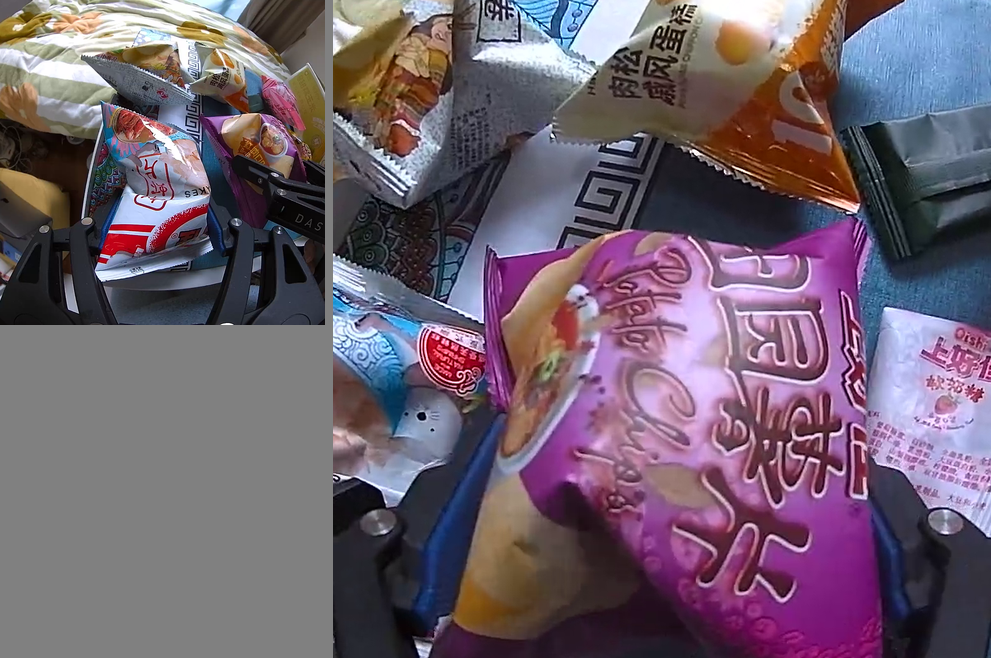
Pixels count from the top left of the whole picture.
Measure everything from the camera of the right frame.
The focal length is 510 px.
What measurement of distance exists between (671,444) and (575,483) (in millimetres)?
15

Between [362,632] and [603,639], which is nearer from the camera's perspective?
[362,632]

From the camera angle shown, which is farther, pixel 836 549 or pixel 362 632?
pixel 836 549

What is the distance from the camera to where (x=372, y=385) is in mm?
116

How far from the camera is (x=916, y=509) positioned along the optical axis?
0.264ft

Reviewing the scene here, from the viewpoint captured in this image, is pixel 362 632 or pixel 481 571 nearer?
pixel 362 632

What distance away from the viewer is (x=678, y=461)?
0.233 ft

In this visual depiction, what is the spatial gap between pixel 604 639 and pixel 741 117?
129 mm

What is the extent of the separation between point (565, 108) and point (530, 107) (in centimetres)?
2.2

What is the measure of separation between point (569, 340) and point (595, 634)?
5.2 centimetres

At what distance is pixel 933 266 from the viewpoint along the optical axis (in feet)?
0.497

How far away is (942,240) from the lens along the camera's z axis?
149 mm

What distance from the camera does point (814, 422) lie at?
8.1 cm

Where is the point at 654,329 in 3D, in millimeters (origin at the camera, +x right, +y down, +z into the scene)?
(-1, 0, 82)

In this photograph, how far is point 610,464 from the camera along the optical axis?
6.9 cm

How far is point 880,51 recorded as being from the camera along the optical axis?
0.174 m

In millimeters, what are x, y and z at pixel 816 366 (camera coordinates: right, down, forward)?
(27, 7, 86)

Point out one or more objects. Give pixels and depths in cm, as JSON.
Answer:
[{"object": "dark green packet", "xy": [946, 173], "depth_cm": 14.7}, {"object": "silver bag", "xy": [410, 91], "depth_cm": 12.7}, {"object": "blue patterned cloth", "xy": [946, 263], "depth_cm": 15.1}, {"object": "purple potato-chip bag", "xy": [681, 437], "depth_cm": 7.3}]
